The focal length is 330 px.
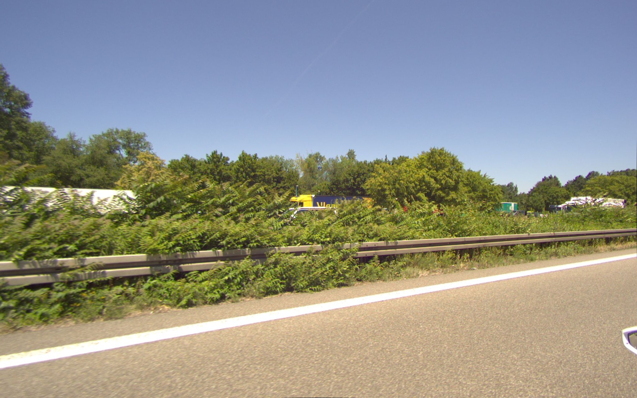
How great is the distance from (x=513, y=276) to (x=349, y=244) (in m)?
3.61

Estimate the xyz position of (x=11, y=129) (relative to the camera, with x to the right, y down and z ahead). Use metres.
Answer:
(-50.74, -11.31, 53.57)

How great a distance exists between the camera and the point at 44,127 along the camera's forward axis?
71996 mm

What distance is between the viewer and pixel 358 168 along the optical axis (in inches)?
2970

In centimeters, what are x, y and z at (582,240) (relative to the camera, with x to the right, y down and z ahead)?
(1049, 150, 1309)

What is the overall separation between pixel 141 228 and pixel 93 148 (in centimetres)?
7199

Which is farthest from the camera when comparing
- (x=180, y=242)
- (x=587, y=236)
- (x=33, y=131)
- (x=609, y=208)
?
(x=33, y=131)

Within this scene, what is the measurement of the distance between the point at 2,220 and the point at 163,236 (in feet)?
7.47

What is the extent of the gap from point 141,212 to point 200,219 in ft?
3.71

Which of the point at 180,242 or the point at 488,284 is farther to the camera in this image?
the point at 488,284

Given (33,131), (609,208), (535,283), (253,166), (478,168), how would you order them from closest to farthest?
1. (535,283)
2. (609,208)
3. (478,168)
4. (253,166)
5. (33,131)

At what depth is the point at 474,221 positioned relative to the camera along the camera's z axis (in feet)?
29.8

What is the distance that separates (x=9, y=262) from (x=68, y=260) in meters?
0.59

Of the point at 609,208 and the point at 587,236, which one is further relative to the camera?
the point at 609,208

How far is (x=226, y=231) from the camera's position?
565 cm

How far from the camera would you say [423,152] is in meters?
51.6

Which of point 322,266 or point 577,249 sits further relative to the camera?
point 577,249

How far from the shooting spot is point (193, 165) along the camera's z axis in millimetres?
53238

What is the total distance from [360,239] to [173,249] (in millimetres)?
4419

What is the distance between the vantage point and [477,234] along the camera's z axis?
9.06m

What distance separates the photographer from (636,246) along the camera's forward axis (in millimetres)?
12739

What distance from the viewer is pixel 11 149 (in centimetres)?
4640

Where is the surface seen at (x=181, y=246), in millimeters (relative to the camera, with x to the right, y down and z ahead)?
(-2216, 697, 5188)
